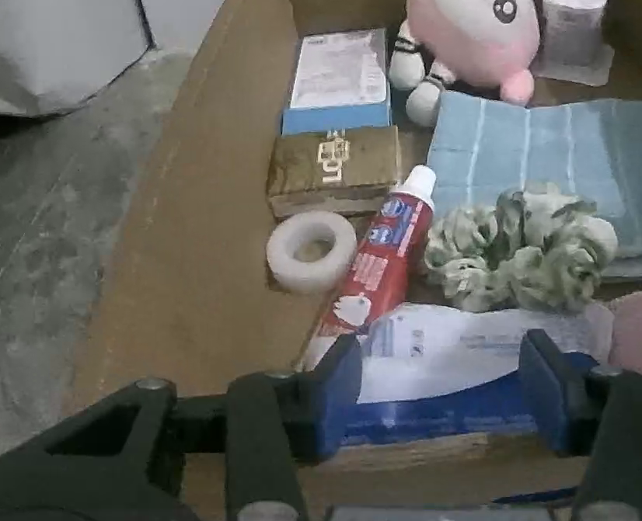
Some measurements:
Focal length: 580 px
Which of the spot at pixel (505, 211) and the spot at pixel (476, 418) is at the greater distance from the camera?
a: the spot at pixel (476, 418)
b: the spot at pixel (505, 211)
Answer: b
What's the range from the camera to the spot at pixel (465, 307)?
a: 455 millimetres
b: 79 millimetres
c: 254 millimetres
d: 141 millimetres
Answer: c
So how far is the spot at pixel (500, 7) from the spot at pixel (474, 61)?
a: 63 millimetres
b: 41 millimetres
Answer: b
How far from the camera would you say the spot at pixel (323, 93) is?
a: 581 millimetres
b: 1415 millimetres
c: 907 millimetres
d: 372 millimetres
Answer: d
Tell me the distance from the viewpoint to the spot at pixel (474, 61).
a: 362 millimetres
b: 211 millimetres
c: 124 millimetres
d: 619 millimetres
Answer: a
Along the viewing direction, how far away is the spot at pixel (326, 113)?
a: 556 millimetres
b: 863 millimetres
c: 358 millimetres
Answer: c
